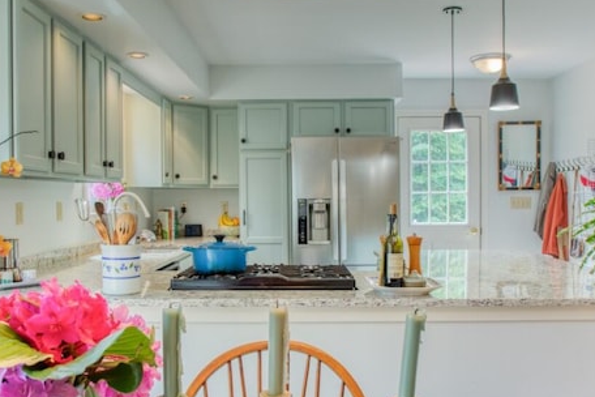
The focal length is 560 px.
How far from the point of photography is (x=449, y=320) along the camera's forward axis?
78.2 inches

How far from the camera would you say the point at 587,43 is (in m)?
4.26

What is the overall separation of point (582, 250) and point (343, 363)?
3525 millimetres

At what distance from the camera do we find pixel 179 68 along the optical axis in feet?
11.8

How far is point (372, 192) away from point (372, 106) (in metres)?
0.78

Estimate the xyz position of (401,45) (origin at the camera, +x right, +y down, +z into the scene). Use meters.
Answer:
(0.75, -1.11, 4.13)

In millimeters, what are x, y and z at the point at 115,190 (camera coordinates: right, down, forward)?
(-793, -36, 2438)

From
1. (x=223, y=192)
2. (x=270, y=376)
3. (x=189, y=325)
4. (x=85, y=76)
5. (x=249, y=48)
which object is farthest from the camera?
(x=223, y=192)

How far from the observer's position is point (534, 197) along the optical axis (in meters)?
5.39

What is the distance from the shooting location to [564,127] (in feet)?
17.0

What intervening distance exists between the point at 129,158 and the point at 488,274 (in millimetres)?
3171

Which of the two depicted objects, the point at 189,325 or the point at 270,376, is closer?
the point at 270,376

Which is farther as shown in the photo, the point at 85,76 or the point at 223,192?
the point at 223,192

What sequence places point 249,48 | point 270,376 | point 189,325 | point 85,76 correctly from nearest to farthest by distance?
point 270,376
point 189,325
point 85,76
point 249,48

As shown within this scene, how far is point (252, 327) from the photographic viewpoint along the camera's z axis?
1.98 meters

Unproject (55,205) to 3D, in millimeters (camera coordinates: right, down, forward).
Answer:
(-1369, 41, 3159)

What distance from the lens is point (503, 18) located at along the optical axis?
3284 millimetres

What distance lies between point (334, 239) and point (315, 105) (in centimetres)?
115

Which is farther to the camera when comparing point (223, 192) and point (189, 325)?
point (223, 192)

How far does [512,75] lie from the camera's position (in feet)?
17.1

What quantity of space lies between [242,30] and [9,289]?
232cm

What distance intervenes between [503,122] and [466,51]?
4.29 ft

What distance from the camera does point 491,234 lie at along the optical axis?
5384 mm
